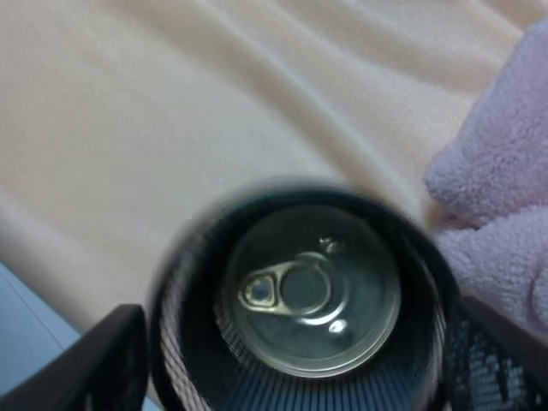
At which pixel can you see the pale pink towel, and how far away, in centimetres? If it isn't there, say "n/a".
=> (506, 197), 15.9 cm
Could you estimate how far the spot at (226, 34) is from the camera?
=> Somewhere near 23.9 cm.
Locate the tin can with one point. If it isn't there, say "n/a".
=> (309, 292)
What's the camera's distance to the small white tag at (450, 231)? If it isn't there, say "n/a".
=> n/a
